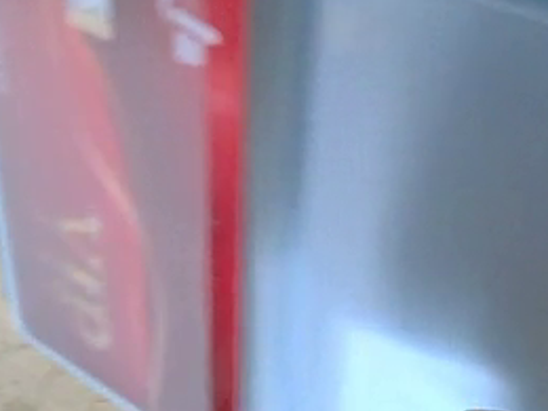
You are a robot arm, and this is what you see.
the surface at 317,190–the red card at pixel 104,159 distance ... 4 centimeters
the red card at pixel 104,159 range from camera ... 13 centimeters
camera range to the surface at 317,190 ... 11 centimeters
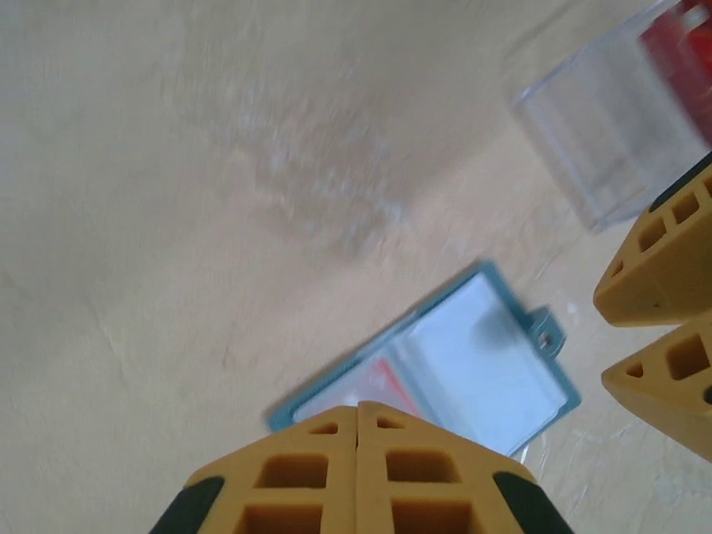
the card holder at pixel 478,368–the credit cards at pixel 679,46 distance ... 23 centimeters
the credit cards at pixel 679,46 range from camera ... 26 centimeters
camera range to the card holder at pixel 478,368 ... 25 centimeters
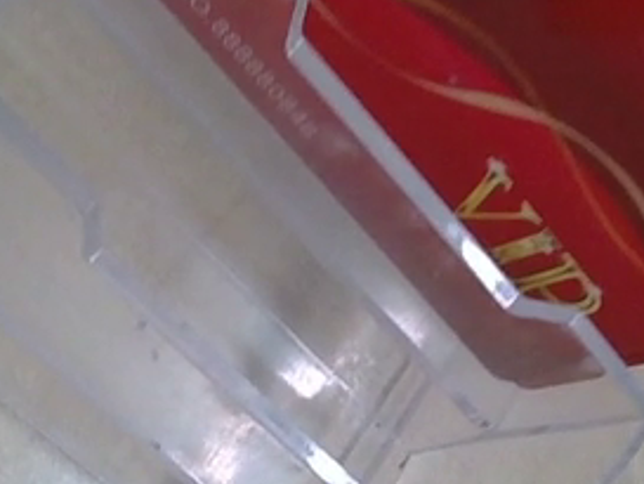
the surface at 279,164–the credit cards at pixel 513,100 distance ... 6 centimeters
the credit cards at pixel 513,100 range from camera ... 11 centimeters
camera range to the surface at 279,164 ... 17 centimeters
